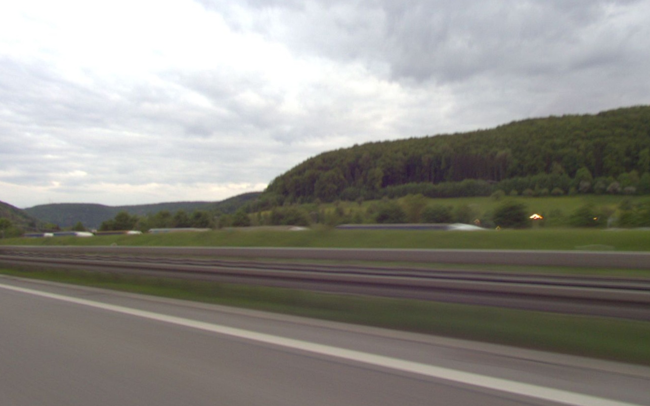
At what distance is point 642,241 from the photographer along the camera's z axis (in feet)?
78.7

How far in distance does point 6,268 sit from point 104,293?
12.6 metres

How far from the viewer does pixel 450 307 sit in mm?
7437

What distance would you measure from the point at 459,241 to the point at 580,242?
7067 mm

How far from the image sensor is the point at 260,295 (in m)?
10.8

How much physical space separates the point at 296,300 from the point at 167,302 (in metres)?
3.42

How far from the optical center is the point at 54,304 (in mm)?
11848

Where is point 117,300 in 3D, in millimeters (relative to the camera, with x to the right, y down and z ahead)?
(-5173, 2373, 12487)

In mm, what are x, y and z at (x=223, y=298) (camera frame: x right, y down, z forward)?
(-2322, 2119, 11301)

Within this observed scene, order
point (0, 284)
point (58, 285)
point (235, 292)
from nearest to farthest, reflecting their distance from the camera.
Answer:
point (235, 292) → point (58, 285) → point (0, 284)

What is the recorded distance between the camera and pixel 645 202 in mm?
63686

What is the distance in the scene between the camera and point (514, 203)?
75387 millimetres

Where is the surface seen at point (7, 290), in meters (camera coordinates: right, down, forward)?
(-9.62, 2.60, 15.31)

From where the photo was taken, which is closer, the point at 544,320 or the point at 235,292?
the point at 544,320

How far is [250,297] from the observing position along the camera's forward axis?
1083 centimetres

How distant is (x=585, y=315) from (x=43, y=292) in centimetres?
1433

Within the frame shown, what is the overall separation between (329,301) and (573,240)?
68.9 ft

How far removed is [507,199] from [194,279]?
238 ft

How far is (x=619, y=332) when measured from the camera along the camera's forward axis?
5713 millimetres

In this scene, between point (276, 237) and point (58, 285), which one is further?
point (276, 237)

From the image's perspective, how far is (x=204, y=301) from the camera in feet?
36.1

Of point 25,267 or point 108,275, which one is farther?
point 25,267

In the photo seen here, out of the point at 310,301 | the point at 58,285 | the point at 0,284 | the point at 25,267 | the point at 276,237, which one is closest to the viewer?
the point at 310,301
